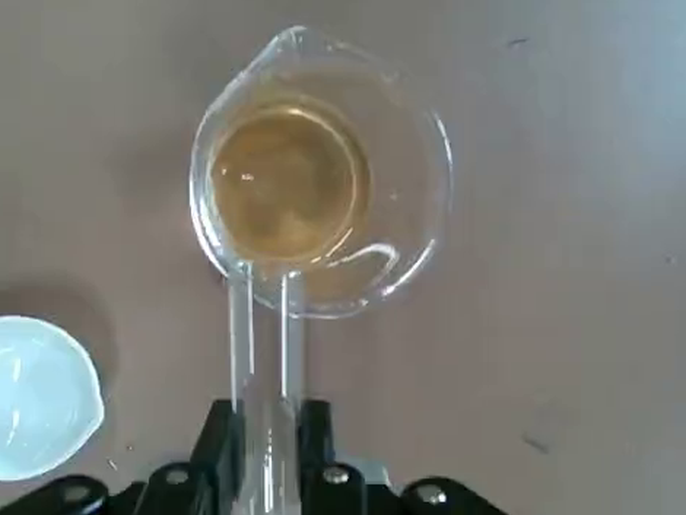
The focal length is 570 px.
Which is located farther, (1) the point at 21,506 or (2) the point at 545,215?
(2) the point at 545,215

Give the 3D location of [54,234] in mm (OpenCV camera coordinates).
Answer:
(-123, -10, 233)

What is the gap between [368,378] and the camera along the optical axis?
28.0cm

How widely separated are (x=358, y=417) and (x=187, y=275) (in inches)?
4.31

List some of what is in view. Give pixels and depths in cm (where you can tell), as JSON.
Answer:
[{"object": "white dish", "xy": [9, 396], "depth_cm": 21.7}, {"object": "glass tube", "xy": [269, 356]}]

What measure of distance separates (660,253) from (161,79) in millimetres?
272

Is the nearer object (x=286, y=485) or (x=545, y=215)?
(x=286, y=485)

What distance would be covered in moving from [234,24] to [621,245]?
22.7 cm

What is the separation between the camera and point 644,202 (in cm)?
31.0

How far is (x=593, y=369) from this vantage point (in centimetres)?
31.5

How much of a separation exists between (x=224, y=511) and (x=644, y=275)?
10.76 inches

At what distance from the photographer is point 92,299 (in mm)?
240

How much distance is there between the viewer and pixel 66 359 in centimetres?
22.0

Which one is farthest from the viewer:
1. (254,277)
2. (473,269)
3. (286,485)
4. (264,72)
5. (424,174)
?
(473,269)

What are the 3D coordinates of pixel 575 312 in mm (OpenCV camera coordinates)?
(122, 29, 308)

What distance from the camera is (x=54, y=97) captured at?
22.7 centimetres

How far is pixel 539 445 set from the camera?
0.312 metres

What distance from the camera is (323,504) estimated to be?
9.9 cm
